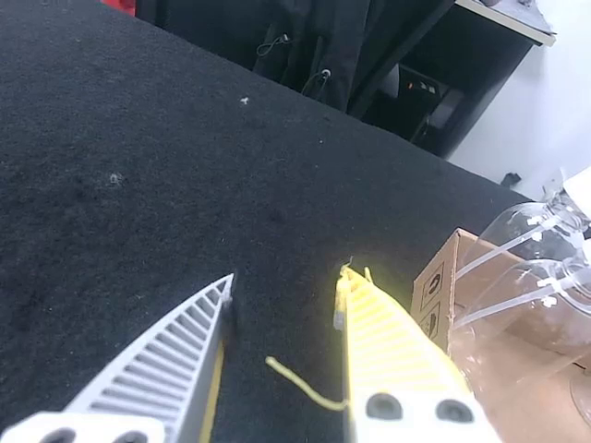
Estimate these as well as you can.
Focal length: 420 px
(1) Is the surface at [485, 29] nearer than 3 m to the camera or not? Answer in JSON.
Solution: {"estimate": true}
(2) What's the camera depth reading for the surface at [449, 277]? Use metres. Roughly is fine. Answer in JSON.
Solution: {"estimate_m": 0.21}
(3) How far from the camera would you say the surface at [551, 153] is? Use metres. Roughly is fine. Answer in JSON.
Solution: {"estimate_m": 1.29}
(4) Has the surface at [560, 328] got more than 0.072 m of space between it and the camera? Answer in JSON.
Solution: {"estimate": true}
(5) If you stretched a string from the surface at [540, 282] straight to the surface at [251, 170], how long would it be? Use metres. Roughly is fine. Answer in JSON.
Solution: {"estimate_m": 0.19}
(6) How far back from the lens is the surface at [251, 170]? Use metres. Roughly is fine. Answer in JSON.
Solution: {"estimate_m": 0.30}
